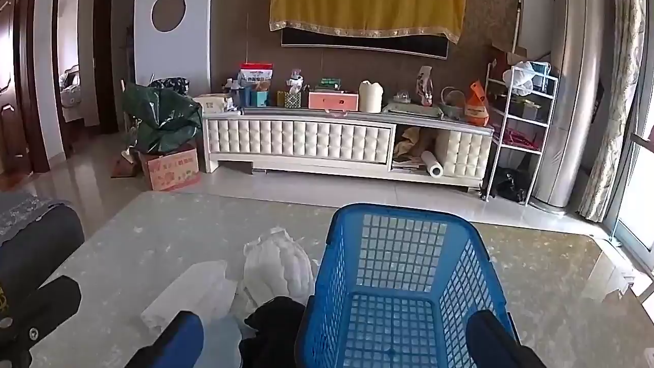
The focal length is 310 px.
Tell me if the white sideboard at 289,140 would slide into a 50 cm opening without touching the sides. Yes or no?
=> yes
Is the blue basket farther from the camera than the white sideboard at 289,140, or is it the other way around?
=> Between the blue basket and the white sideboard at 289,140, the one lying at greater depth is the white sideboard.
